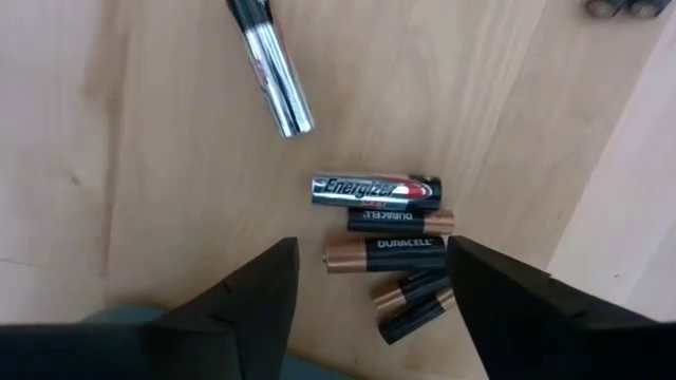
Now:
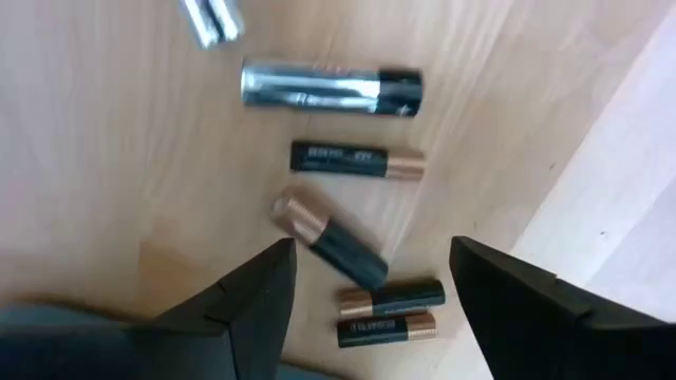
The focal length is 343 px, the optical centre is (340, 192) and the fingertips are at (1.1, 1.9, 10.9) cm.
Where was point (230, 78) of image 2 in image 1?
[300, 161]
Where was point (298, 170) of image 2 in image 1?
[351, 230]
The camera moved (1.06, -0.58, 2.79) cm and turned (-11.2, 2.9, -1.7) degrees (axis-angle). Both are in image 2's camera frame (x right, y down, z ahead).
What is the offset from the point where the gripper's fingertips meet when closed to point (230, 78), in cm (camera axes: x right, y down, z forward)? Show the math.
Same point in image 1: (300, 161)
Lens distortion: small
Corrected for the turn = (300, 161) rotated by (11.2, -2.9, 1.7) degrees = (282, 89)
Shift in x = 282 − 230 = 52 px
Pixels from centre = 282 − 340 = -58 px
Depth = (focal length × move right − pixels from centre × move ahead) ÷ shift = (343 × 1.06 − (-58) × 2.79) ÷ 52 = (363.58 − (-161.82)) ÷ 52 = 525.4 ÷ 52 = 10.1 cm
Right of the camera = (x − centre x) × depth ÷ focal length = (230 − 340) × 10.1 ÷ 343 = -3.2 cm
Down from the camera = (y − centre y) × depth ÷ focal length = (78 − 192) × 10.1 ÷ 343 = -3.4 cm
From the fingertips = (right, down, depth) − fingertips = (-3.2, -3.4, 10.1) − (1.1, 1.9, 10.9) = (-4.3, -5.3, -0.8) cm
Between the fingers? no
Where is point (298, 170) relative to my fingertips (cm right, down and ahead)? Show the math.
Same point in image 1: (351, 230)
Lens distortion: small
Corrected for the turn = (351, 230) rotated by (11.2, -2.9, 1.7) degrees = (333, 163)
Shift in x = 333 − 298 = 35 px
Pixels from centre = 333 − 340 = -7 px
Depth = (focal length × move right − pixels from centre × move ahead) ÷ shift = (343 × 1.06 − (-7) × 2.79) ÷ 35 = (363.58 − (-19.53)) ÷ 35 = 383.11 ÷ 35 = 10.9 cm
Right of the camera = (x − centre x) × depth ÷ focal length = (298 − 340) × 10.9 ÷ 343 = -1.3 cm
Down from the camera = (y − centre y) × depth ÷ focal length = (170 − 192) × 10.9 ÷ 343 = -0.7 cm
From the fingertips = (right, down, depth) − fingertips = (-1.3, -0.7, 10.9) − (1.1, 1.9, 10.9) = (-2.4, -2.6, 0.0) cm
Between the fingers? no
